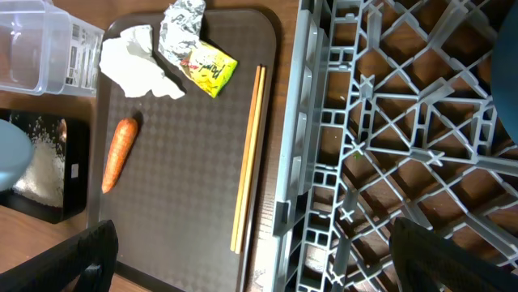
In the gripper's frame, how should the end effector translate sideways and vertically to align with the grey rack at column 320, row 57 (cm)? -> It's 6.2 cm right and 4.1 cm up in the gripper's frame.
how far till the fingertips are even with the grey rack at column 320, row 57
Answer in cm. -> Roughly 20.1 cm.
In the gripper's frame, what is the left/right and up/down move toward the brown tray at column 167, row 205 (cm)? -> It's 13.3 cm left and 17.2 cm down.
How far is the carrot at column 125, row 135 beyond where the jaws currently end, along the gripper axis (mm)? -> Around 286 mm to go.
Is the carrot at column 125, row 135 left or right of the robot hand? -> Left, I think.
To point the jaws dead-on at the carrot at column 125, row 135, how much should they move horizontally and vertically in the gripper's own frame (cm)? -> Aligning the claw with the carrot at column 125, row 135 in the gripper frame takes 19.7 cm left and 7.7 cm down.
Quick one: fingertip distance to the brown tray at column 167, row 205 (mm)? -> About 326 mm from the brown tray at column 167, row 205.
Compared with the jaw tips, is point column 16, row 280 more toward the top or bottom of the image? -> Point column 16, row 280 is closer to the bottom edge than the jaw tips.
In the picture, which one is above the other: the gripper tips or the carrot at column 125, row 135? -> In the picture, the carrot at column 125, row 135 is above the gripper tips.
